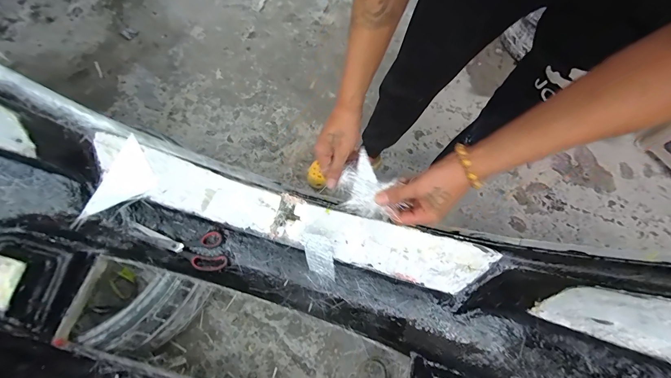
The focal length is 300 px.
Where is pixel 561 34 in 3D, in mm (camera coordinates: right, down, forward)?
(354, -242, 474)

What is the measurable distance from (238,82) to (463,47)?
0.919 m

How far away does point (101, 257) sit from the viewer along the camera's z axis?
2.025ft

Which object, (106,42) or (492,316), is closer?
(492,316)

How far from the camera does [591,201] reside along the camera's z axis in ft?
3.493

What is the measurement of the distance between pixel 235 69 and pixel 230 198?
793 mm

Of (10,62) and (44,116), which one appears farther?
(10,62)

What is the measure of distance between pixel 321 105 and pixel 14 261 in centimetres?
95.6

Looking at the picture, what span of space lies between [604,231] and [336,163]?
3.500ft

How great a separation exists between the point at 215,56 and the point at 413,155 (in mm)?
909

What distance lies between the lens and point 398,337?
2.122 ft

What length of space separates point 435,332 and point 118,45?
1.617 metres

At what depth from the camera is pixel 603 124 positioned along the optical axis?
30.1cm

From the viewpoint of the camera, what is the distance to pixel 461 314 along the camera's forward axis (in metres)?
0.648

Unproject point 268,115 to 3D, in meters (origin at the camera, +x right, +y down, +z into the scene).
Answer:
(-0.262, -0.284, 1.174)

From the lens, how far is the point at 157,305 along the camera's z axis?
2.198 feet

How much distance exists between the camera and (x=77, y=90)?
119.8 cm

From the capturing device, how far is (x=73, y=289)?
2.002 ft

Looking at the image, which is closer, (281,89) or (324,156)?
(324,156)

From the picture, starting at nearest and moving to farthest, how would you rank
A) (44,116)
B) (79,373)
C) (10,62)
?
(79,373) → (44,116) → (10,62)

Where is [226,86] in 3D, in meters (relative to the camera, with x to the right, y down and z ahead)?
(-0.438, -0.412, 1.221)

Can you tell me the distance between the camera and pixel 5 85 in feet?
2.066

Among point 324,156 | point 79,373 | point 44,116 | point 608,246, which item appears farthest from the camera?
point 608,246
